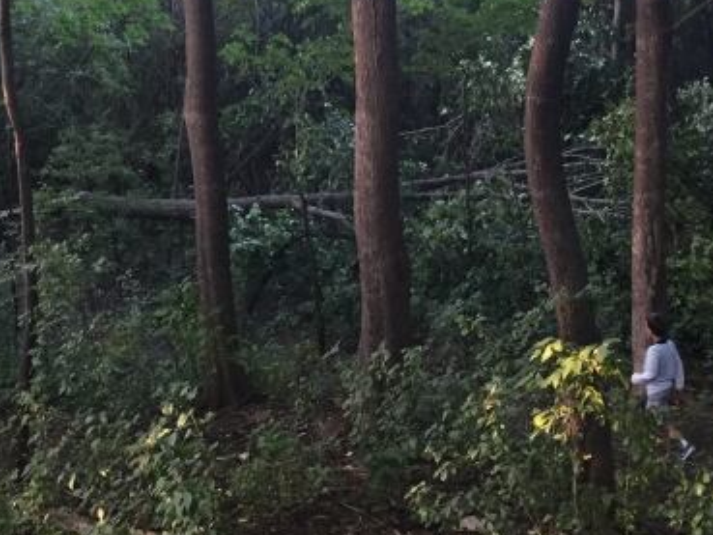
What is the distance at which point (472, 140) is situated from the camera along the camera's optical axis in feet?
46.6

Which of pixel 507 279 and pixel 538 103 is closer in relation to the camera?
pixel 538 103

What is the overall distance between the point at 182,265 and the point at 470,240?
439 cm

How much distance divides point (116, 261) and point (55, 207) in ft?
5.76

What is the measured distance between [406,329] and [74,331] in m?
2.60

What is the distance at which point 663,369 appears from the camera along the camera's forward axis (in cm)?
786

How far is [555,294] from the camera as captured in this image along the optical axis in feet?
20.8

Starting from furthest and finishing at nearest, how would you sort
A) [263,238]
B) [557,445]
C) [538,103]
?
[263,238]
[538,103]
[557,445]

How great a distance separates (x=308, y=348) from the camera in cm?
1024

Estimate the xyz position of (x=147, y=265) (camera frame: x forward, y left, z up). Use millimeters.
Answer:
(14814, 2914, 37)

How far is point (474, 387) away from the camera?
676 centimetres

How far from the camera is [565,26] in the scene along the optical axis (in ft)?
21.8

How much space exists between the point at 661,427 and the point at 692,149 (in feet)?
24.3

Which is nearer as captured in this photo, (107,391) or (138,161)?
(107,391)

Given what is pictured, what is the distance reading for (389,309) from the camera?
8.13 metres

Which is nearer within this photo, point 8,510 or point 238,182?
point 8,510

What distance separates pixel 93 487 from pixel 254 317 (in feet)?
27.6

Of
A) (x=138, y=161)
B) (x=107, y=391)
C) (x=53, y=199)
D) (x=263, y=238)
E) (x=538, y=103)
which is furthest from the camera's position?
(x=138, y=161)

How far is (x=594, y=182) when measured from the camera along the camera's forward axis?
12.8 meters

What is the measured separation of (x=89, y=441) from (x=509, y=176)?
8.09 meters

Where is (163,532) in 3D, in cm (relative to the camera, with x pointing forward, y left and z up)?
(520, 93, -127)

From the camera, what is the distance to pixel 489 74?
1358 cm

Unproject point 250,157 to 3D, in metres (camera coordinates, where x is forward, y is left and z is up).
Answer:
(16.51, 1.66, 1.73)
